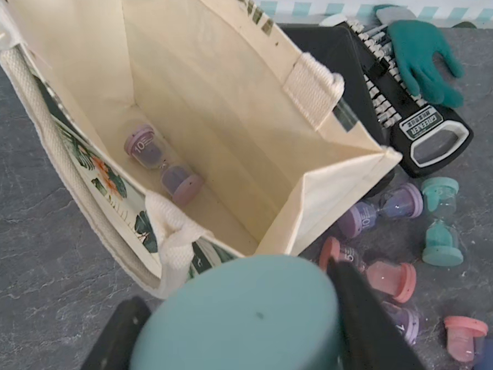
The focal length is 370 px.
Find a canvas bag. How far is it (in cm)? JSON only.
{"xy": [124, 36], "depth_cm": 38.6}
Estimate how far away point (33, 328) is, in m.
0.394
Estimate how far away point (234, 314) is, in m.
0.084
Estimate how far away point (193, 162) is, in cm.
42.2
